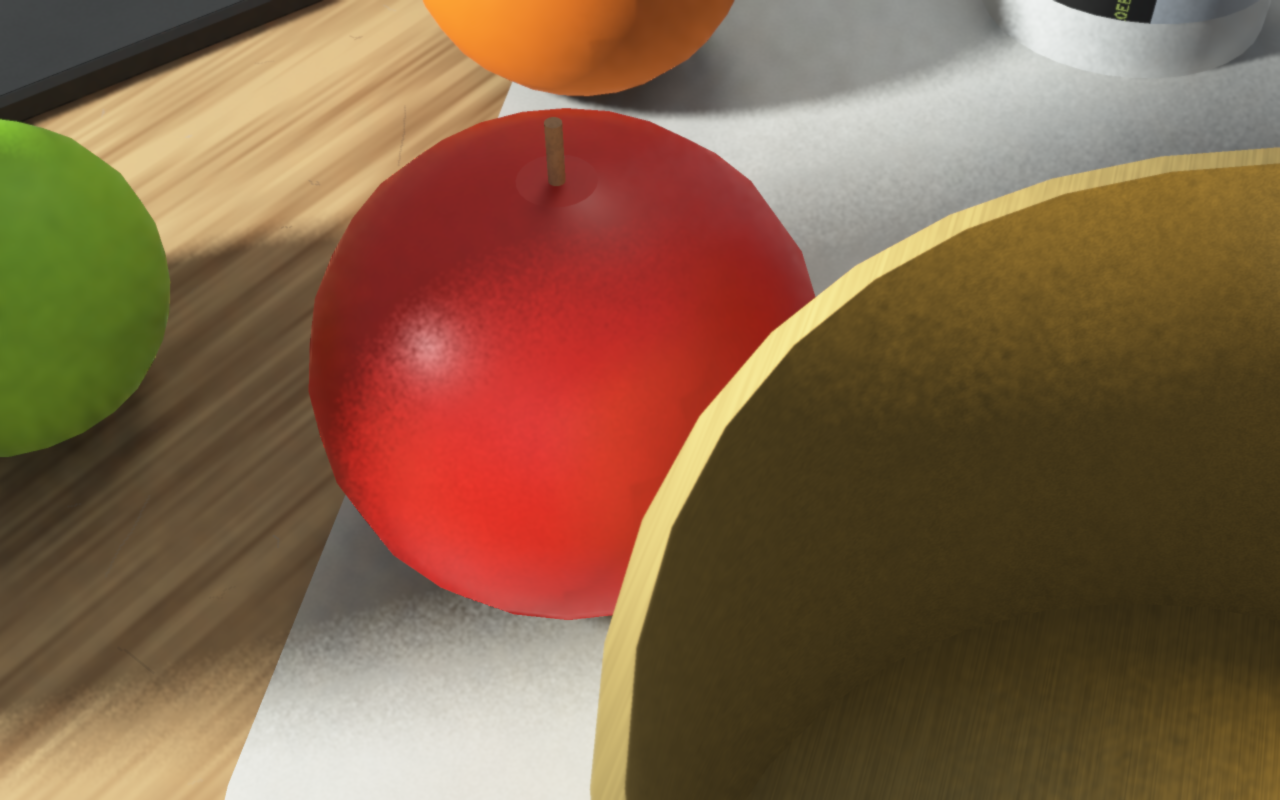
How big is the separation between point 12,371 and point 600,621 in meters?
0.105

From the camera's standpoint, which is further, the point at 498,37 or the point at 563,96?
the point at 563,96

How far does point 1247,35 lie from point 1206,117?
0.094ft

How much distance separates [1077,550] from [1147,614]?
2.1cm

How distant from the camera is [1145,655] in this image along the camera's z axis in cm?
24.4

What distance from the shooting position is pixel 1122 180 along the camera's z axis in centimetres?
18.3

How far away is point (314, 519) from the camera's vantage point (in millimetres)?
270

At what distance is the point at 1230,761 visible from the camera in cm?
23.1

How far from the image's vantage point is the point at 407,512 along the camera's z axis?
0.709ft

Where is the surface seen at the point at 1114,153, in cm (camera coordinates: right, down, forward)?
(10.6, -5.5, 33.6)

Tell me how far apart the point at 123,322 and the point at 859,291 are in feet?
0.472

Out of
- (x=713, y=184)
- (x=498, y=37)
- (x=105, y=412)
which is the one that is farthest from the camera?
(x=498, y=37)

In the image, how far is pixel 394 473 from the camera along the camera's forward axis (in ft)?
0.702

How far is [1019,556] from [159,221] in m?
0.196

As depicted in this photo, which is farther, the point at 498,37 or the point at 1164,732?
the point at 498,37

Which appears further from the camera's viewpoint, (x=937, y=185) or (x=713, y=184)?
(x=937, y=185)

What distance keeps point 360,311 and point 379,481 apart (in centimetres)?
2.5

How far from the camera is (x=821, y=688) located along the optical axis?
0.232 metres

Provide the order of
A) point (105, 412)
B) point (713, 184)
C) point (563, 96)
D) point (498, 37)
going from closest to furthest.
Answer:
point (713, 184) < point (105, 412) < point (498, 37) < point (563, 96)

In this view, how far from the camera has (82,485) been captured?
27.6 centimetres

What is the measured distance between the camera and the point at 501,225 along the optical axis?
21.0 centimetres

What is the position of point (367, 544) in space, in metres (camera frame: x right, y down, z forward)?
(-0.048, 0.025, 0.266)

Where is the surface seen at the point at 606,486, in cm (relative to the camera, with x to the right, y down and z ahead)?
(-0.5, 1.2, 20.7)
